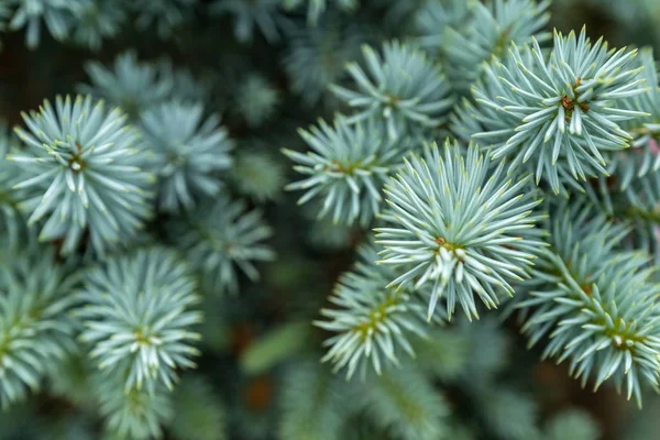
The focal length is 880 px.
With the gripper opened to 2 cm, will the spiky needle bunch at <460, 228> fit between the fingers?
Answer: no
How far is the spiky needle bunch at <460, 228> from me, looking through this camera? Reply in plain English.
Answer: From the look of it, the spiky needle bunch at <460, 228> is 23.8 cm from the camera.
